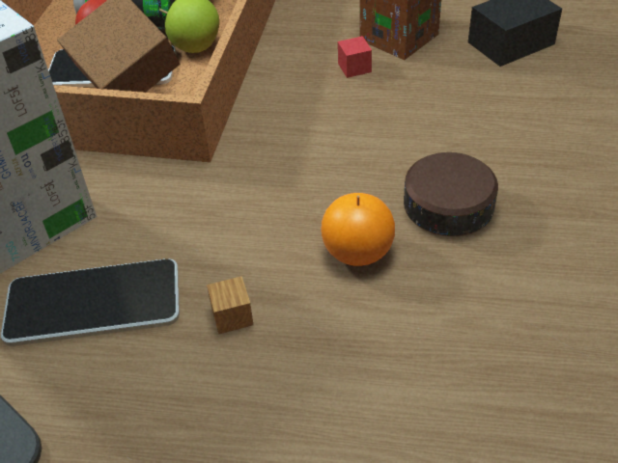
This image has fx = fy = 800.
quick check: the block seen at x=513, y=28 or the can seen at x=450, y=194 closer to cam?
The can.
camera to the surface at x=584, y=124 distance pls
84 cm.
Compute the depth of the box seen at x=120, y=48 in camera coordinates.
80 cm.
